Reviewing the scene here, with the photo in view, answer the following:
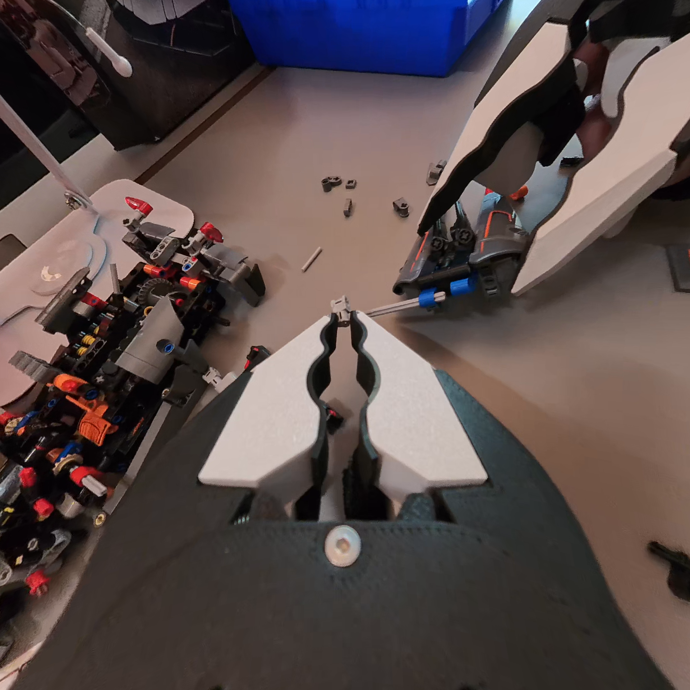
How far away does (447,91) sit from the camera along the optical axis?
28.1cm

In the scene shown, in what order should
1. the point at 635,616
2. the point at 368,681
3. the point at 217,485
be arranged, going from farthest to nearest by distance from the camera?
1. the point at 635,616
2. the point at 217,485
3. the point at 368,681

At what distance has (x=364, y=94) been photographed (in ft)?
1.012

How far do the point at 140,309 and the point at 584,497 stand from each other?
26.7cm

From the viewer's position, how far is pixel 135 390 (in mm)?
168

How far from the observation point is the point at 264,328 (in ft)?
0.675

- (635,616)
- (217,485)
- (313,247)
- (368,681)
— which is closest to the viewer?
(368,681)

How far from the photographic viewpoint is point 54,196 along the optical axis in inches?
13.81

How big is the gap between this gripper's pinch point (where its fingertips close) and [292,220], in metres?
0.140

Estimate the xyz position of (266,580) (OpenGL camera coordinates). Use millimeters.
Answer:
(-12, -37, -45)

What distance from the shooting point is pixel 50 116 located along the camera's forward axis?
0.812 metres

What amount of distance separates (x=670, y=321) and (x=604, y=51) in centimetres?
13.6

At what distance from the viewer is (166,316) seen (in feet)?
0.552

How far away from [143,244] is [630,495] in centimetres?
32.3

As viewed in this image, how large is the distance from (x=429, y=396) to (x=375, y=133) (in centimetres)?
28.9

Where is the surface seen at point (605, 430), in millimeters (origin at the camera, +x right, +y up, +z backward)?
(125, -41, -139)

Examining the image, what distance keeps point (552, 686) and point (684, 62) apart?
0.581ft

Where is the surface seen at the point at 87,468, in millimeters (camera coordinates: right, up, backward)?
(-139, -67, -156)

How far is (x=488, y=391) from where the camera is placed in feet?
0.517

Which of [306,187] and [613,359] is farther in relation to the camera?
[306,187]

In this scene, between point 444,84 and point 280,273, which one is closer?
point 280,273

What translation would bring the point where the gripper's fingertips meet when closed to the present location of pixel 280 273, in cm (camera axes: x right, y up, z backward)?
(-5.0, 4.0, -7.3)

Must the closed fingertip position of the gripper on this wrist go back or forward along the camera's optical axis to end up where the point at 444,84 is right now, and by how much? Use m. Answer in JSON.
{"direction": "forward", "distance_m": 0.135}

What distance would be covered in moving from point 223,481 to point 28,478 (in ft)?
0.519

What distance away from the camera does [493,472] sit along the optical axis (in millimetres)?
65

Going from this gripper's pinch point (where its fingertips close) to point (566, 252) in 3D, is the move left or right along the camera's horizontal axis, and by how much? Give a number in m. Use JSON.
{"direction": "right", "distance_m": 0.092}

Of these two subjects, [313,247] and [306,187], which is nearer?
[313,247]
